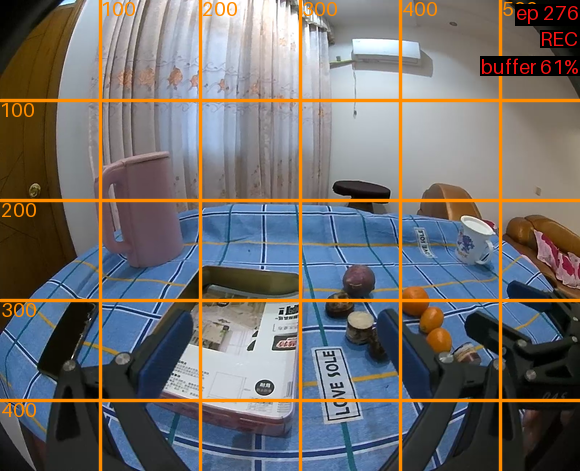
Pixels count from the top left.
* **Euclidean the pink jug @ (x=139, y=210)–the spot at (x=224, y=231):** 7.8 in
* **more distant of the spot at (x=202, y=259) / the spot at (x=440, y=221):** the spot at (x=440, y=221)
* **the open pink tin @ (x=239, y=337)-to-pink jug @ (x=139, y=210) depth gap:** 3.6 in
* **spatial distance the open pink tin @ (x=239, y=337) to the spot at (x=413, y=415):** 8.6 in
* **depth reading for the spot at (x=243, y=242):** 18.4 in
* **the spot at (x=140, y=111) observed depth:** 27.5 in
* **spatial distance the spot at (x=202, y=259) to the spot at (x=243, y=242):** 3.8 in
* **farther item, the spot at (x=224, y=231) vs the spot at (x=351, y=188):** the spot at (x=351, y=188)
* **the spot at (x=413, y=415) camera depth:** 5.5 in
